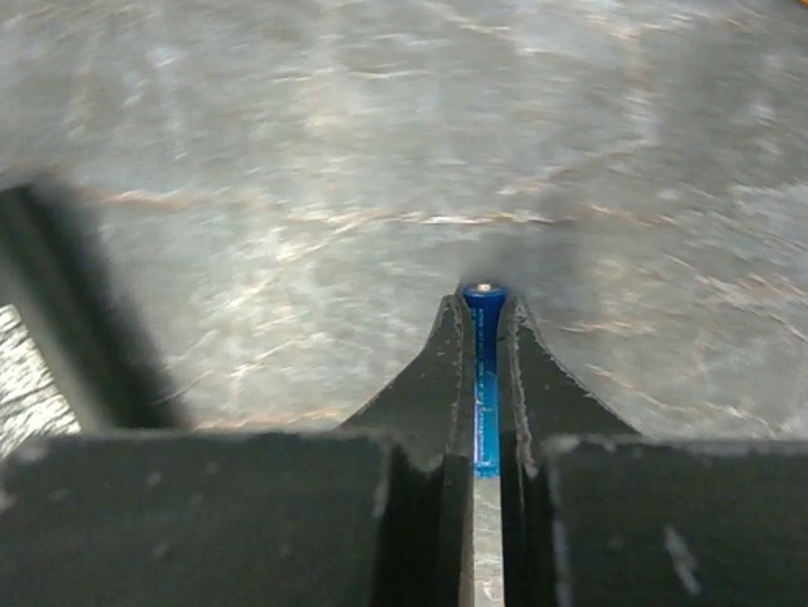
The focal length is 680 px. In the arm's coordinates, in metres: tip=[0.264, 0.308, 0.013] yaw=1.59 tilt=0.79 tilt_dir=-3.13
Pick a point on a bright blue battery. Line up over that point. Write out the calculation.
Bright blue battery: at (484, 295)
Going straight down, the gripper lands at: (490, 305)
Error right in the picture ≈ -0.001 m
Error up in the picture ≈ 0.005 m
Picture right, in the arm's axes = (cos(yaw), sin(yaw)) = (cos(1.59), sin(1.59)) = (-0.019, 1.000)
Picture up, in the arm's axes = (-sin(yaw), cos(yaw)) = (-1.000, -0.019)
Move = error right × picture right + error up × picture up = -0.001 × (-0.019, 1.000) + 0.005 × (-1.000, -0.019) = (-0.005, -0.001) m
Goal = tip + move = (0.264, 0.308) + (-0.005, -0.001) = (0.259, 0.307) m
Length of the move = √((-0.005)² + (-0.001)²) = 0.005 m
Lined up already (within 0.02 m)? 0.005 < 0.02, so yes
